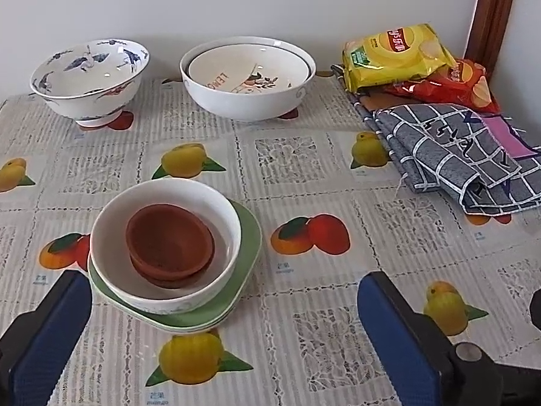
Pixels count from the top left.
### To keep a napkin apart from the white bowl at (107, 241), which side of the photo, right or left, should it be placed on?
right

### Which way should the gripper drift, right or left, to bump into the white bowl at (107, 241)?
left

